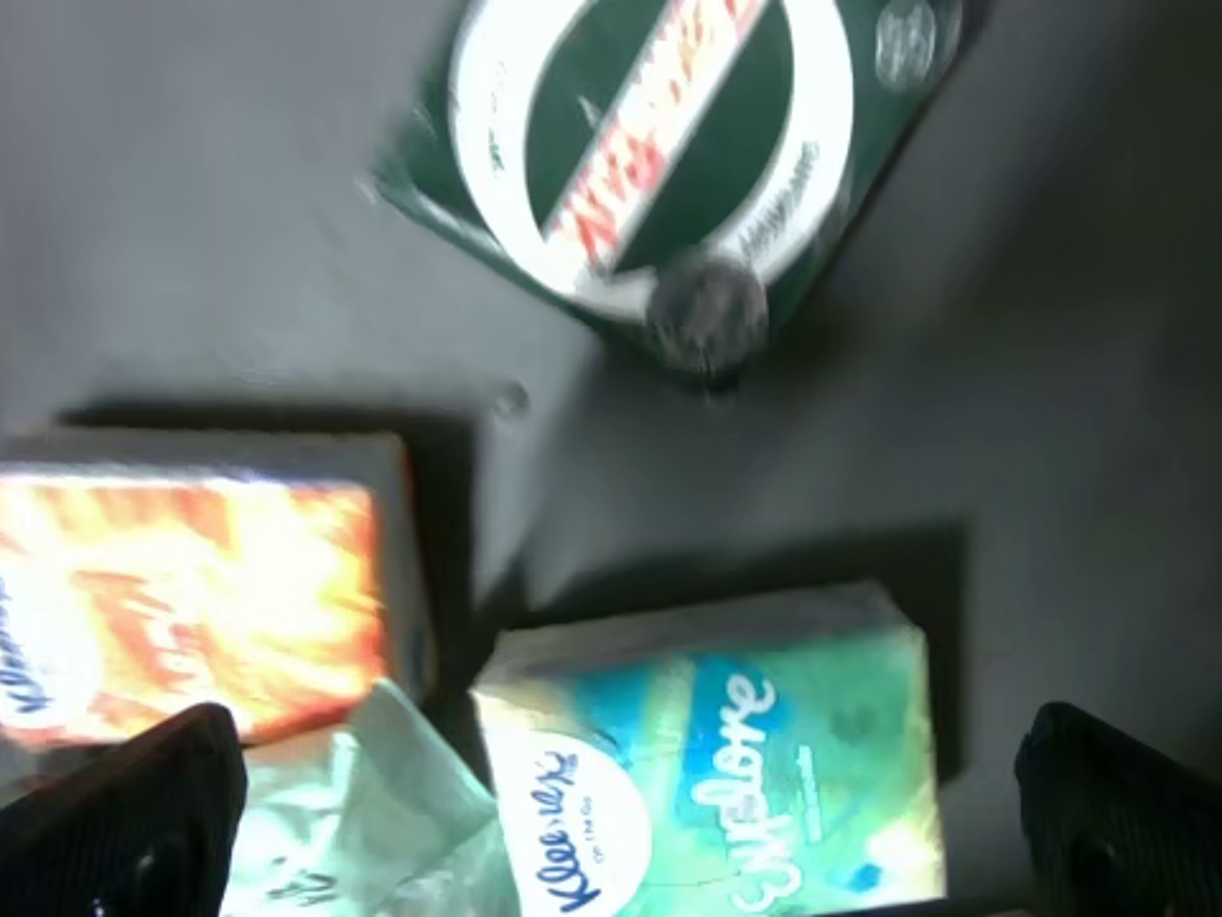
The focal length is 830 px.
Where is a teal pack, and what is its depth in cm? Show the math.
Position in the image: (709, 734)
Opposite edges: (498, 788), (930, 738)
Size in the image = √((930 − 498)² + (788 − 738)²) = 435 px
Physical size ≈ 7.1 cm
Distance = focal length × physical size ÷ size in the image = 830 × 7.1 ÷ 435 = 13.5 cm
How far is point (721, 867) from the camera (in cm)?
13.7
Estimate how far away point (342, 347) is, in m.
0.15
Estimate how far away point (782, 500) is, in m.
0.15
